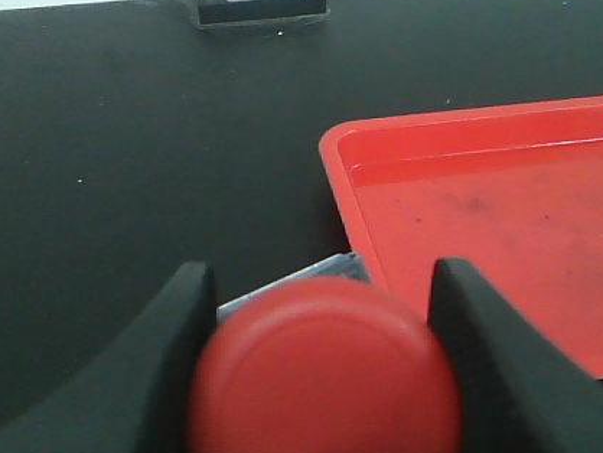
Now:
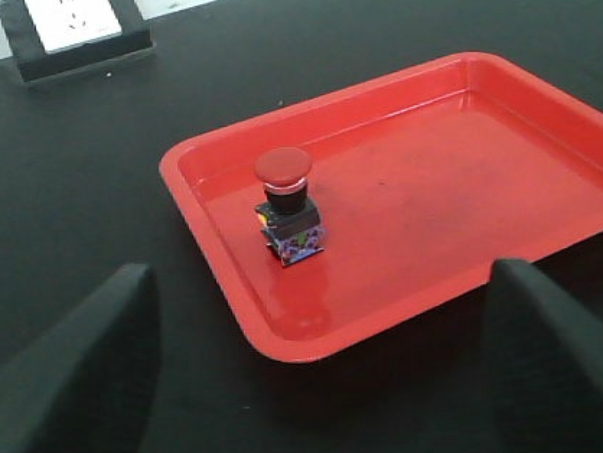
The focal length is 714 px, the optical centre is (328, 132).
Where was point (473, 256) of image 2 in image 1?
out of view
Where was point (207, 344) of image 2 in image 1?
hidden
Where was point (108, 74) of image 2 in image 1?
[280, 33]
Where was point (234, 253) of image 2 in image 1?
[379, 252]
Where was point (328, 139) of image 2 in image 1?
[494, 152]
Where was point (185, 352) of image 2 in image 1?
hidden
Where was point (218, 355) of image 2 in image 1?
hidden
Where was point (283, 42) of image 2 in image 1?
[460, 36]
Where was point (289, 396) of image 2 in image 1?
hidden
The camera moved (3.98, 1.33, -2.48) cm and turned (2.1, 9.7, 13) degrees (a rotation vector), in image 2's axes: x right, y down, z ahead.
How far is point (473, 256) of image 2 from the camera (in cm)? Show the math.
In image 1: out of view, so can't triangulate
Estimated depth ≈ 48.8 cm
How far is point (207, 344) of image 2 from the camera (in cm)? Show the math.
In image 1: hidden, so can't triangulate
Estimated depth ≈ 44.5 cm
